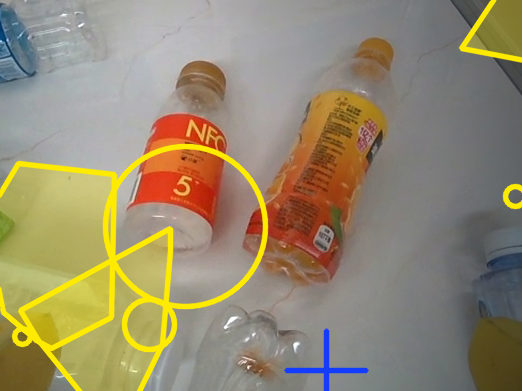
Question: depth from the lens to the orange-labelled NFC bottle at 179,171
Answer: around 27.0 cm

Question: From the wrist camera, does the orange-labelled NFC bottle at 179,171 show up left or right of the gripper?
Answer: left

